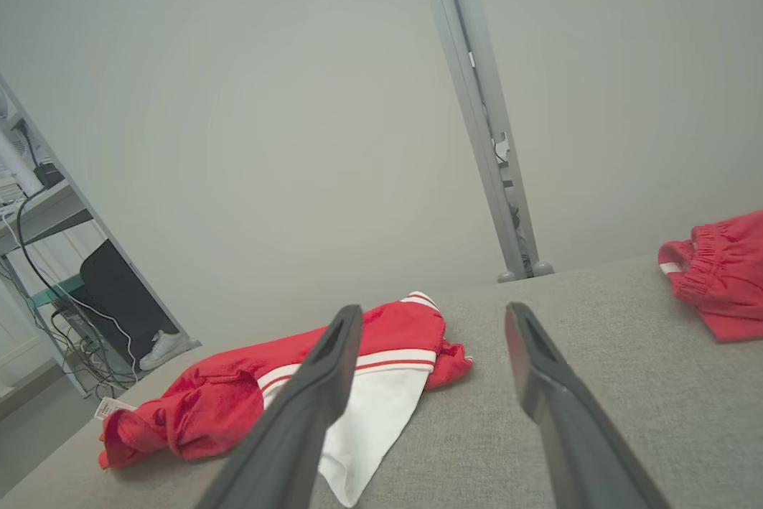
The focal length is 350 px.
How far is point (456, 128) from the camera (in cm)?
61.8
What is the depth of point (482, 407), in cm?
25.6
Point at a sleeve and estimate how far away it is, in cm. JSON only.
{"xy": [197, 421], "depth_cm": 29.0}
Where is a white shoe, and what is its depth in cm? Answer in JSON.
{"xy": [172, 343], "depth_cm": 165.3}
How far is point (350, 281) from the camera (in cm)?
82.8
